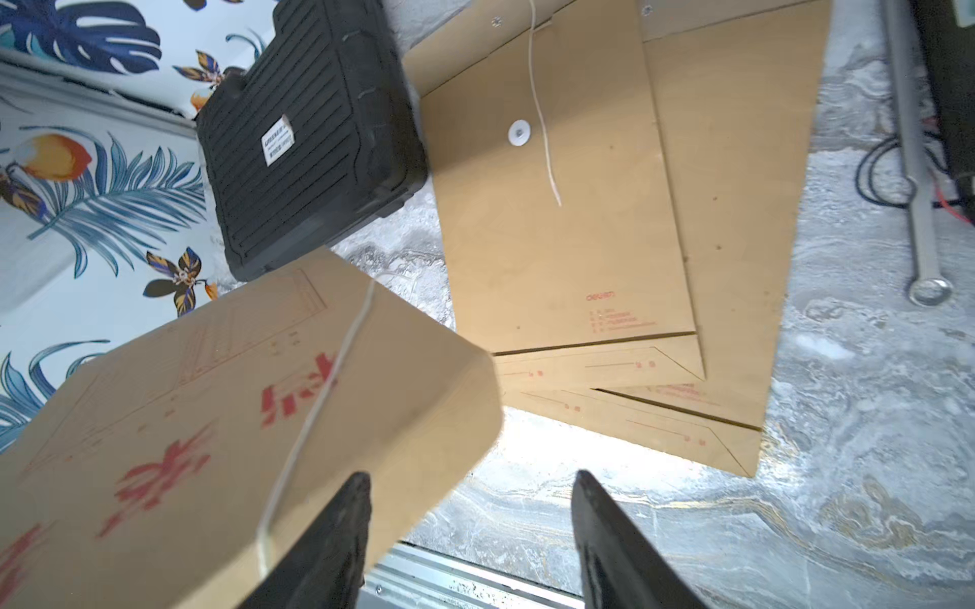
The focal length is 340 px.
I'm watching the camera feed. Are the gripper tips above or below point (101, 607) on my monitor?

above

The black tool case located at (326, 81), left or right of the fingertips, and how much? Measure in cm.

17.3 to the left

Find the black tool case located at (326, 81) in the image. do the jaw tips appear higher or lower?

lower

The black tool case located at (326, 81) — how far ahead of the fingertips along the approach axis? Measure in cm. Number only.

39.4

